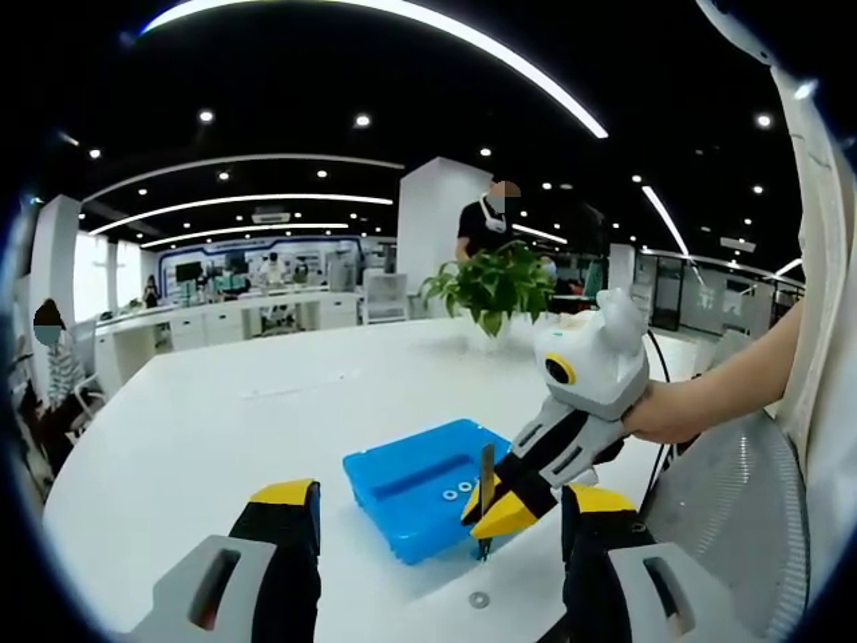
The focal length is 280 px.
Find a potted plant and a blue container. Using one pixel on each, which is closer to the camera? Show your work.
Potted plant: at (504, 281), depth ≈ 73.0 cm
Blue container: at (403, 478), depth ≈ 29.4 cm
Depths: 29.4 < 73.0
Closer: blue container
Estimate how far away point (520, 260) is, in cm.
77.0
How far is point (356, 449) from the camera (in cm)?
35.6
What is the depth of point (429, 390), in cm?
56.5
